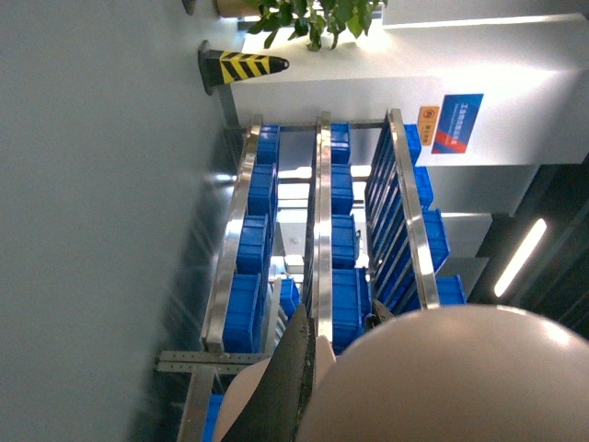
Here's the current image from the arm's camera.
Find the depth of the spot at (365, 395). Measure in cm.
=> 6.5 centimetres.
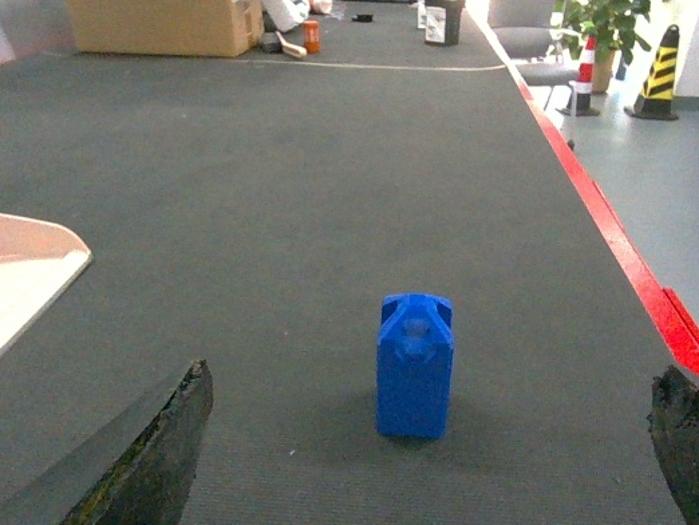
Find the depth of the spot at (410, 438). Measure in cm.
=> 35.1 centimetres.
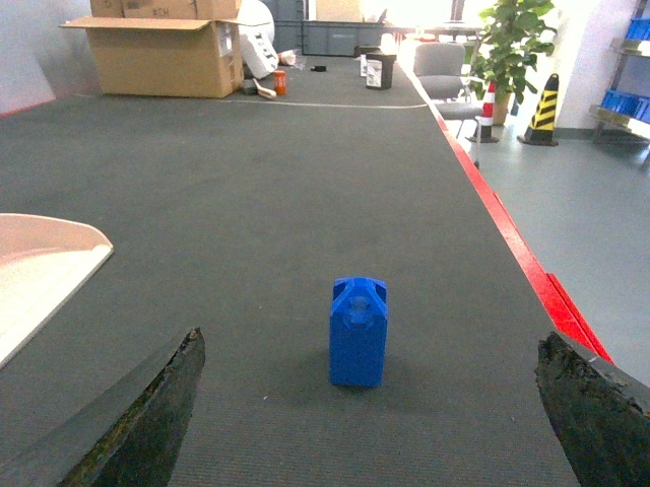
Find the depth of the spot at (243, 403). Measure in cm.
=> 33.6 centimetres.
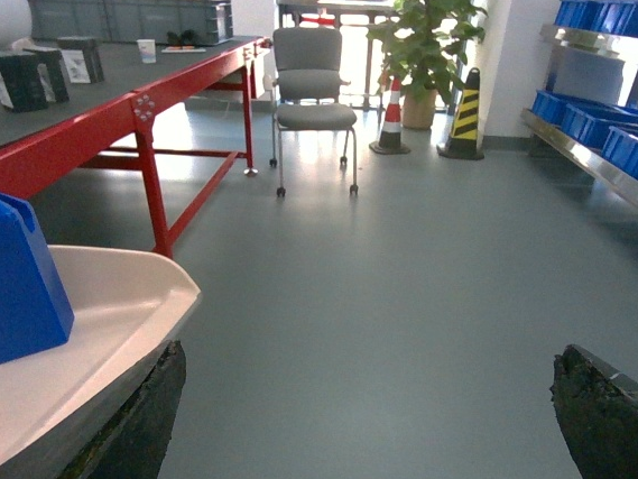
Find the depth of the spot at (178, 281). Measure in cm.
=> 30.1 centimetres.
